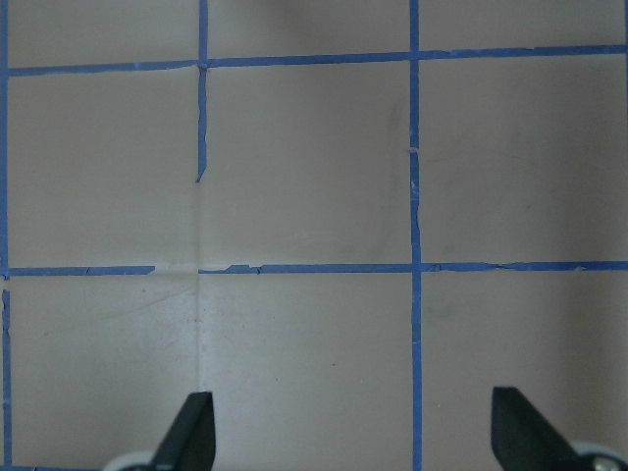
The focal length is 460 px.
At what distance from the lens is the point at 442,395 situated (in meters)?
0.511

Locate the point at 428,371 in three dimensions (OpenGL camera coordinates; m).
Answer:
(0.126, -0.153, -0.512)

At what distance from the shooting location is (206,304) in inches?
20.88

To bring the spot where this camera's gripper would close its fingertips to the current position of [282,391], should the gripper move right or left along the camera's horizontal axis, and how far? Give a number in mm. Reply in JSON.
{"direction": "left", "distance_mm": 51}

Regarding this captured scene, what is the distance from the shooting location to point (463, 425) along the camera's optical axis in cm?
50.9

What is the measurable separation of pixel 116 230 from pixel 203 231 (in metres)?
0.105

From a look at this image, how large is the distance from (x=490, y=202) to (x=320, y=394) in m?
0.289

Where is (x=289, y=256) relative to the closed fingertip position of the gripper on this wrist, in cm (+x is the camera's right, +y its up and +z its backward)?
(-4.2, 3.3, -36.4)

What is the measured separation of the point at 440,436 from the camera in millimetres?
511

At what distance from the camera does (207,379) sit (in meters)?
0.529

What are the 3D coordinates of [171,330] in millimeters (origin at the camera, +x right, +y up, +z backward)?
(-169, -111, -533)

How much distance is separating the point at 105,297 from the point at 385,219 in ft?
1.116

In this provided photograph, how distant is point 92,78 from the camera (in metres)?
0.542

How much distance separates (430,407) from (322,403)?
0.121m

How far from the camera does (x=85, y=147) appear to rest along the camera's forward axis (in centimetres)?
54.1

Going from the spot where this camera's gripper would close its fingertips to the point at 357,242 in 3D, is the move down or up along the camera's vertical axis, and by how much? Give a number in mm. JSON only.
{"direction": "up", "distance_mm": 49}

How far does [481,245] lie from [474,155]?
10.1cm

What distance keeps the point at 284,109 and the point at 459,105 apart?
0.199 m

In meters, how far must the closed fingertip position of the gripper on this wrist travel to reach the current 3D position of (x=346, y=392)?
0.378

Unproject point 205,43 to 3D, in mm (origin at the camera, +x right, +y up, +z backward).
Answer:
(-129, 224, -533)

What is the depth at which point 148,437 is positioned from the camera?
53.4 centimetres

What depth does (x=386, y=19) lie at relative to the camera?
0.519 meters
